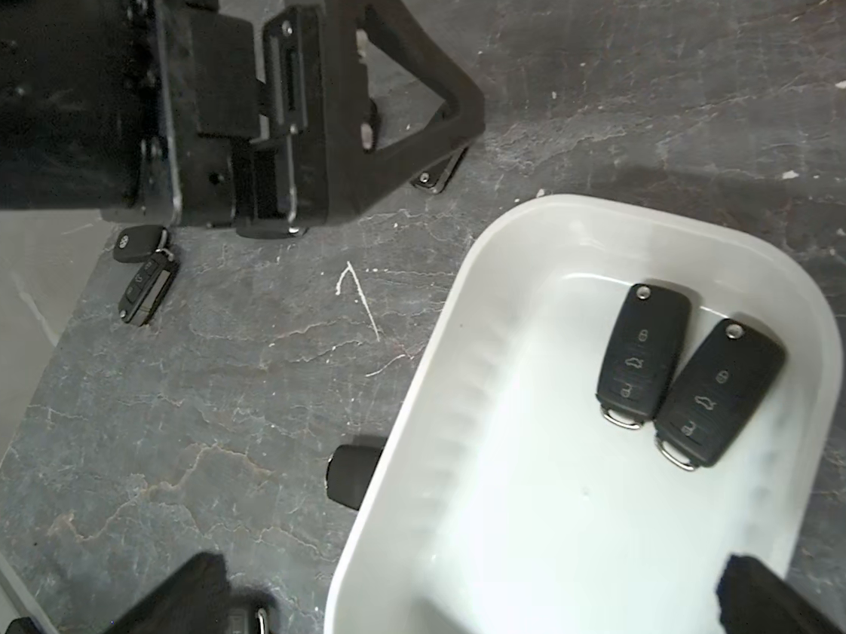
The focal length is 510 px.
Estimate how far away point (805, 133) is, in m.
0.268
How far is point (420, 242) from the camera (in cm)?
36.1
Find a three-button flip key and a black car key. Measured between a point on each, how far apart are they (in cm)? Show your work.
Three-button flip key: pixel (645, 344), depth ≈ 25.3 cm
Black car key: pixel (726, 378), depth ≈ 23.3 cm
Gap across the image ≈ 3.3 cm
Depth gap = 25.3 - 23.3 = 2.0 cm
Total distance = √(gap across the image² + depth gap²) = √(3.3² + 2.0²) = 3.9 cm
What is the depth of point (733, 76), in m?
0.295
